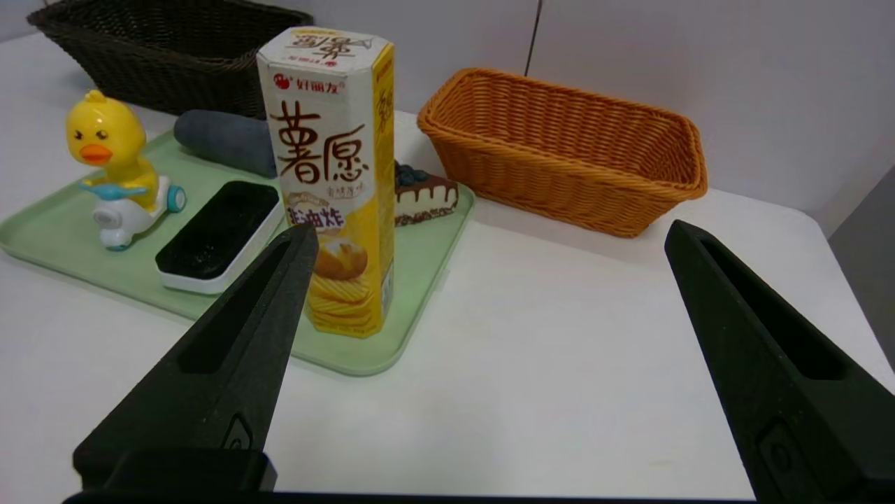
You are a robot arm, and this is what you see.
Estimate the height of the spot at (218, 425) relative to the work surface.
23.2 cm
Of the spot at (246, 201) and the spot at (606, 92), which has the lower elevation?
the spot at (246, 201)
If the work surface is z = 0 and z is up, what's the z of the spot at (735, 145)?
6.1 cm
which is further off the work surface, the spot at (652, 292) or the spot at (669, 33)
the spot at (669, 33)
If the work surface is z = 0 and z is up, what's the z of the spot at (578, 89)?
8.9 cm
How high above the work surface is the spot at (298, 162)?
15.9 cm
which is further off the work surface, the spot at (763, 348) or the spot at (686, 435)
the spot at (763, 348)
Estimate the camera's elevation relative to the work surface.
29.9 cm
